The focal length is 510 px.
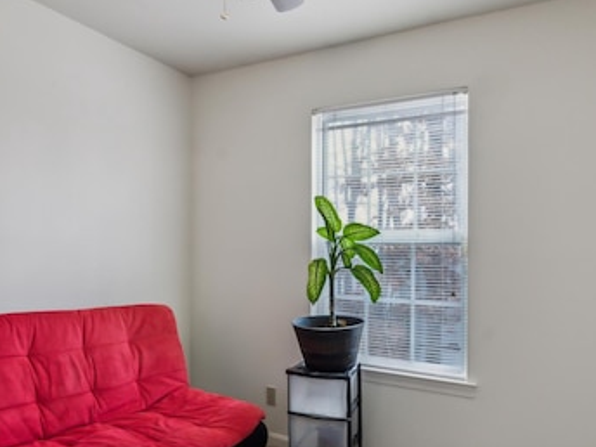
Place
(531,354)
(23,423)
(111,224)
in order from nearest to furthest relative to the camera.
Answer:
(23,423) < (531,354) < (111,224)

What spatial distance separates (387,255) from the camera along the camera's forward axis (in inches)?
113

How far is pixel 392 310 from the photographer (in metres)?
2.85

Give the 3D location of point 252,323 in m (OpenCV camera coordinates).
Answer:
(-0.30, 0.64, 3.28)

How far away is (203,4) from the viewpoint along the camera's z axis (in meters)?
2.55

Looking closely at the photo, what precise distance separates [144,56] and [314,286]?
1.83m

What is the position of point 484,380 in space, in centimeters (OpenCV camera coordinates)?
(93, 78, 256)

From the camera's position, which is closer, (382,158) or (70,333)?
(70,333)

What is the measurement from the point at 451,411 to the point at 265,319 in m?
1.21

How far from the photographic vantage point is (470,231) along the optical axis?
2.63 metres

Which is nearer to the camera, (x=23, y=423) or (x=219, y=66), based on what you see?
(x=23, y=423)

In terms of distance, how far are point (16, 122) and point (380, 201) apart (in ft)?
6.33

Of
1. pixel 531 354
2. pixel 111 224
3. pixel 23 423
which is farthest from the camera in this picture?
pixel 111 224

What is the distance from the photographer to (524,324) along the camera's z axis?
8.13 ft

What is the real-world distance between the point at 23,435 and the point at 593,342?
2.50 m

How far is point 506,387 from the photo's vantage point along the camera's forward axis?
2508mm

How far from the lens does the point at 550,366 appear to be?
242cm

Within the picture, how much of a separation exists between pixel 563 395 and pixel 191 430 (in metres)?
1.71

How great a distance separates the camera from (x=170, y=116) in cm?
342

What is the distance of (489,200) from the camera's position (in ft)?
8.48

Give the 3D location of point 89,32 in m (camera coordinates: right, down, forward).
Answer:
(-1.18, -1.07, 2.85)

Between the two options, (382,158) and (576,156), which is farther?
(382,158)

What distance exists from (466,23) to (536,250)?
3.98 ft
